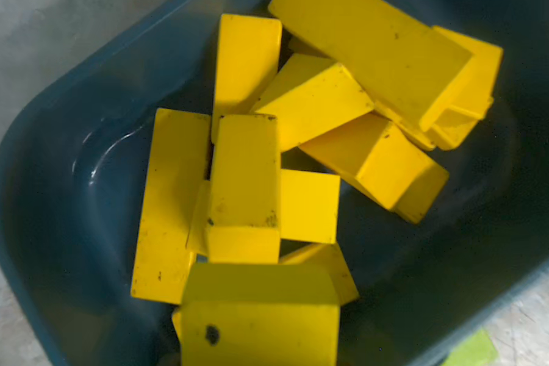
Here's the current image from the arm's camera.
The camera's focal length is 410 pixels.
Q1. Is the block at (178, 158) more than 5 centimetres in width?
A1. No

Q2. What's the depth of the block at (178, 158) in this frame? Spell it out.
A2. Twenty-one centimetres

